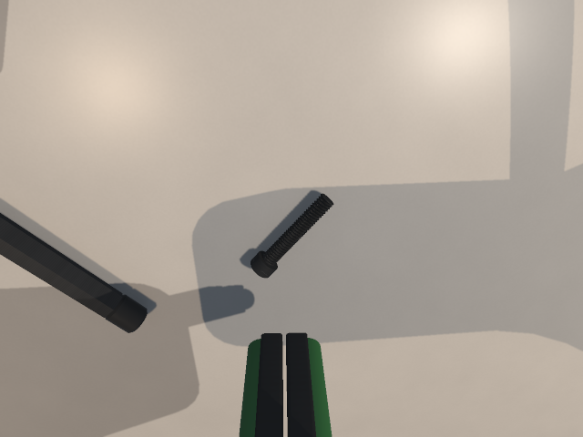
Tell me how far into the scene the bolt at (289, 238) sits, measured from the camera. Use metres. No need to be exact.
0.13 m

Need the closer of the spot at pixel (281, 228) and the spot at pixel (335, 343) to the camera.
the spot at pixel (281, 228)

Is the gap between the camera and the spot at pixel (277, 227) smaller than 0.08 m? Write 1 for yes and 0 for no.
0

Tell me if the spot at pixel (27, 305) is nearer to the camera than 0.26 m. Write 1 for yes and 0 for no.
1

Which is at less depth: the spot at pixel (48, 20) or the spot at pixel (342, 435)?
the spot at pixel (48, 20)

